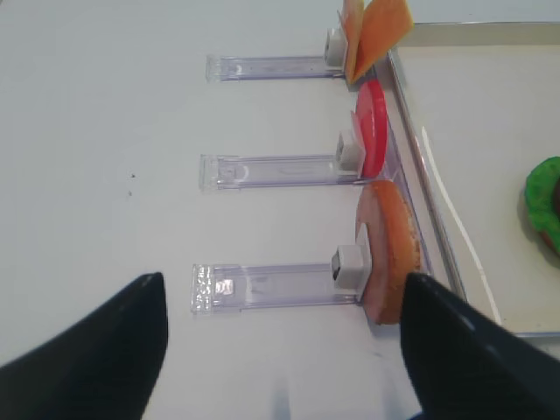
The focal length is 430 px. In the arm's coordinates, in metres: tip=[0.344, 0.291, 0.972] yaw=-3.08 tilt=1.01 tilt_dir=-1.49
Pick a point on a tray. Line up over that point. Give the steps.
Tray: at (471, 87)
Going straight down, the gripper lands at: (288, 414)
Offset right in the image: about 0.194 m
Offset up in the image: about 0.298 m
Image right, in the arm's axes = (cos(yaw), sin(yaw)) = (cos(-3.08), sin(-3.08)) = (-0.998, -0.062)
Image up, in the arm's axes = (-sin(yaw), cos(yaw)) = (0.062, -0.998)
Move = offset right * image right + offset up * image up = 0.194 * (-0.998, -0.062) + 0.298 * (0.062, -0.998) = (-0.175, -0.309) m
Goal = tip + move = (0.344, 0.291) + (-0.175, -0.309) = (0.169, -0.018) m
Distance to move = sqrt((-0.175)^2 + (-0.309)^2) = 0.355 m
Lined up before moving (within 0.02 m)? 0.355 >= 0.02, so no
